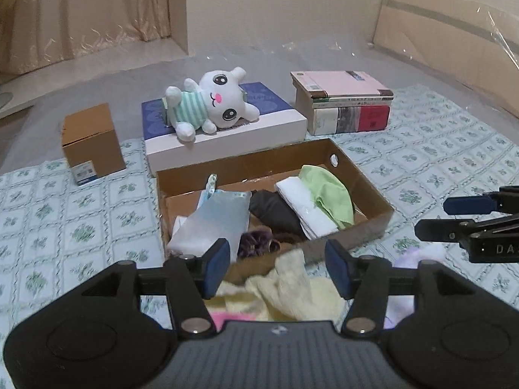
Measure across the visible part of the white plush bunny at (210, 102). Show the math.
True size ≈ 16.2 cm
Endpoints: (167, 116), (243, 92)
Size in pixels = √((243 − 167)² + (116 − 92)²) = 80 px
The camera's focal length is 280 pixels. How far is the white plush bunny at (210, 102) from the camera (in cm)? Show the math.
Distance from the camera = focal length × true size / size in pixels = 280 × 16.2 / 80 = 56.7 cm
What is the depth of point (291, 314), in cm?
27.4
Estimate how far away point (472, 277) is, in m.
0.37
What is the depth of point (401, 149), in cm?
65.5
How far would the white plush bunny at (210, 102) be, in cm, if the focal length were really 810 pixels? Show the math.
Distance from the camera = focal length × true size / size in pixels = 810 × 16.2 / 80 = 164.0 cm
